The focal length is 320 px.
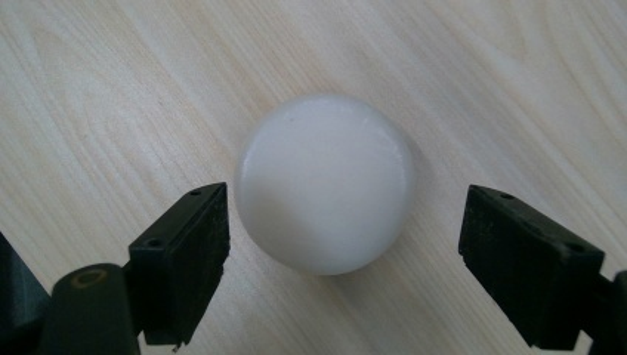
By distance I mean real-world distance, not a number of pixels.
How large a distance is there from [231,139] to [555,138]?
14.4 cm

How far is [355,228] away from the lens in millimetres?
108

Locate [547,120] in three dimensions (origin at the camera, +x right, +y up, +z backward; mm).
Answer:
(104, 25, -142)

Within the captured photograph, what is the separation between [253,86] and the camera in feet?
0.470

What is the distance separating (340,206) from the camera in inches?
4.24

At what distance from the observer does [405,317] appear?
143 mm

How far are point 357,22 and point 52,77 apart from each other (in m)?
0.140

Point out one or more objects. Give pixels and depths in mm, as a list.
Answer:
- white soap (323, 181): 108 mm
- table (111, 89): 144 mm

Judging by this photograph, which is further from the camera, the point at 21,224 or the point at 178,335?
the point at 21,224

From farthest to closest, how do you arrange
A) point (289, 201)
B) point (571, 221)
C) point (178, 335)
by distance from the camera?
1. point (571, 221)
2. point (289, 201)
3. point (178, 335)

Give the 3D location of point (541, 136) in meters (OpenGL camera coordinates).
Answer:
(0.102, 0.018, -0.142)

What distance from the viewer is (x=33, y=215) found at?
0.145 meters

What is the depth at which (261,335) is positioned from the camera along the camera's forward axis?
0.472ft

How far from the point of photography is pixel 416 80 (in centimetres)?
14.2

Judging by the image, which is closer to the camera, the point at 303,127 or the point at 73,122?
the point at 303,127

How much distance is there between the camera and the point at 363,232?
0.108m

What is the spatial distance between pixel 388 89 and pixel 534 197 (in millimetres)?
81

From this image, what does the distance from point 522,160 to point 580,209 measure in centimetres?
3.4
